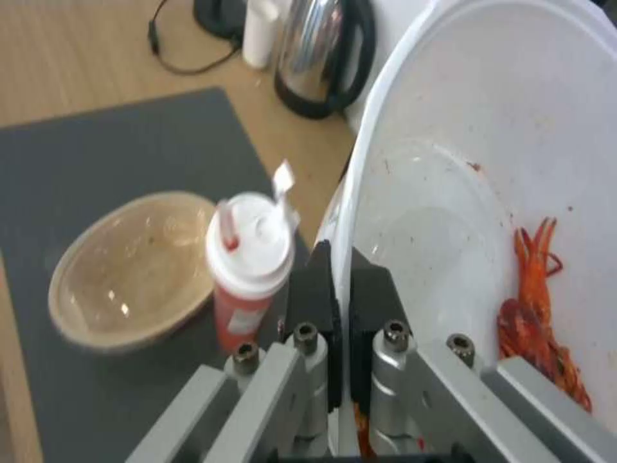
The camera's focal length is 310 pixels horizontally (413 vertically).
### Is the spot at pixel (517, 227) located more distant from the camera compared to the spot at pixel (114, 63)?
no

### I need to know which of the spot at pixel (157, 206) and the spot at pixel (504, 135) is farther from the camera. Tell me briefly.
The spot at pixel (157, 206), it's more distant.

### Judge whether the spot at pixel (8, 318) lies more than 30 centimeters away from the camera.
yes

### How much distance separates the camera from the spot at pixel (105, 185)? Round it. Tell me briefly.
Estimated at 49 centimeters.

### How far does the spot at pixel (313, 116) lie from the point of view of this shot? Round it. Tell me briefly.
Approximately 73 centimeters.

